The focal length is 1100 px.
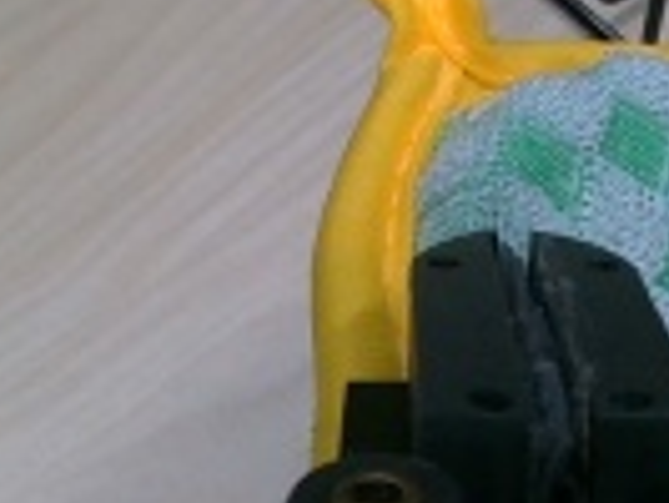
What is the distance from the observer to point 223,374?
0.254 meters

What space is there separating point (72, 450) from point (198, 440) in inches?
1.11

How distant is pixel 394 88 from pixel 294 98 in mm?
138

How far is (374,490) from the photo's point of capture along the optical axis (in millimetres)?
75

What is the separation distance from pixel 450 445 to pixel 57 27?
259 mm

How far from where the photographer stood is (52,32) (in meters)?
0.312

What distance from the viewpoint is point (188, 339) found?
0.853 feet

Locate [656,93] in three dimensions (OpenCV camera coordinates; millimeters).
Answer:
(44, -21, 145)

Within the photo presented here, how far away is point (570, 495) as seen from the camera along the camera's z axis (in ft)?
0.274

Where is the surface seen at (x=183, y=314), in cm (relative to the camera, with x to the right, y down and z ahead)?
(-3.5, 1.5, 26.4)

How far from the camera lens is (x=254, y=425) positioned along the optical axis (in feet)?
0.812

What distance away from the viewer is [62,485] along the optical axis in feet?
0.805

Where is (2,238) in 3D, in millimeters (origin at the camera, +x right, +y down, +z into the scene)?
(-82, -3, 280)

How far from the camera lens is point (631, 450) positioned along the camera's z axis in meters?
0.079

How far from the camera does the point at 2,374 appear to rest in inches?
10.27

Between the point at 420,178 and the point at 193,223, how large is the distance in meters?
0.139

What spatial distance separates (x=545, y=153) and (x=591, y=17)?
0.548 ft
